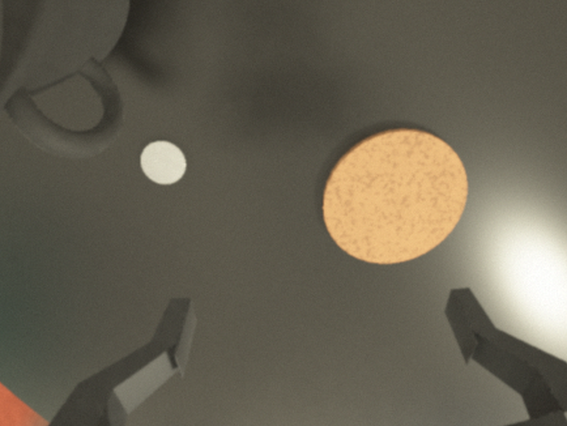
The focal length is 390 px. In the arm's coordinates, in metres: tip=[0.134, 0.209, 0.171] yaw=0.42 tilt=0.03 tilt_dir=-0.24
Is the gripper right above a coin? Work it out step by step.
Coin: at (163, 162)
Going straight down, the gripper lands at: (305, 178)
Gap right in the picture ≈ -0.078 m
Gap up in the picture ≈ 0.014 m
Picture right, in the arm's axes = (cos(yaw), sin(yaw)) = (cos(0.42), sin(0.42)) = (0.913, 0.408)
Picture up, in the arm's axes = (-sin(yaw), cos(yaw)) = (-0.408, 0.913)
Move = gap right × picture right + gap up × picture up = -0.078 × (0.913, 0.408) + 0.014 × (-0.408, 0.913) = (-0.077, -0.019) m
Target = tip + move = (0.134, 0.209) + (-0.077, -0.019) = (0.057, 0.190) m
Distance to move = √((-0.077)² + (-0.019)²) = 0.079 m
Lined up (within 0.02 m)? 0.079 ≥ 0.02, so no
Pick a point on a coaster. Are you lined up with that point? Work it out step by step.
Coaster: at (395, 196)
Going straight down, the gripper lands at: (305, 178)
Gap right in the picture ≈ 0.051 m
Gap up in the picture ≈ -0.011 m
Picture right, in the arm's axes = (cos(yaw), sin(yaw)) = (cos(0.42), sin(0.42)) = (0.913, 0.408)
Picture up, in the arm's axes = (-sin(yaw), cos(yaw)) = (-0.408, 0.913)
Move = gap right × picture right + gap up × picture up = 0.051 × (0.913, 0.408) + (-0.011) × (-0.408, 0.913) = (0.051, 0.011) m
Target = tip + move = (0.134, 0.209) + (0.051, 0.011) = (0.185, 0.220) m
Distance to move = √(0.051² + 0.011²) = 0.052 m
Lined up (within 0.02 m)? 0.052 ≥ 0.02, so no
